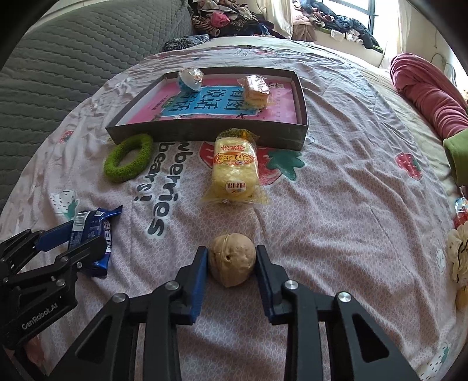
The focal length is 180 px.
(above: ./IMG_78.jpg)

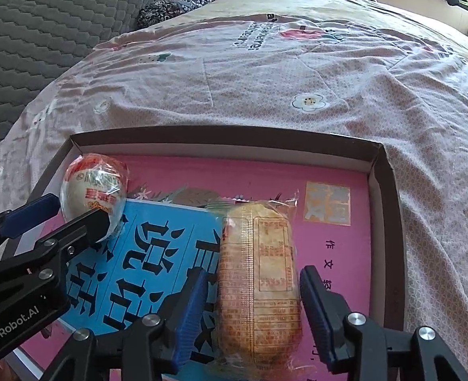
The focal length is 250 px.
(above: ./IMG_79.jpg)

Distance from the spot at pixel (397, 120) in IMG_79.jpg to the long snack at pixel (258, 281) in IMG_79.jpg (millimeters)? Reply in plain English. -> I'd say 200 millimetres.
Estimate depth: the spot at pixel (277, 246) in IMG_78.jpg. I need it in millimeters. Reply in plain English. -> I'd estimate 130 millimetres.
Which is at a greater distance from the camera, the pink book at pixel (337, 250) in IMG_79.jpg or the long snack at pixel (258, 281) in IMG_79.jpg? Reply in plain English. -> That's the pink book.
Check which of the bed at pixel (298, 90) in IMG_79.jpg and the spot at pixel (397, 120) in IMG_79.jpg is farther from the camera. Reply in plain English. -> The farther one is the bed at pixel (298, 90) in IMG_79.jpg.
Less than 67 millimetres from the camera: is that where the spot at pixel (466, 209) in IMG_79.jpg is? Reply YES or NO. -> NO
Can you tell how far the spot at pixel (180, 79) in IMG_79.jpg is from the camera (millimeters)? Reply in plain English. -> That's 297 millimetres.
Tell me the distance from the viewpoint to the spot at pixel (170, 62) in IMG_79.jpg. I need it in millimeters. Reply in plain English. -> The depth is 347 millimetres.
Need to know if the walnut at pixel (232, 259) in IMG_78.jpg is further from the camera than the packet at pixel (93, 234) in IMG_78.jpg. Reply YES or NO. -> NO
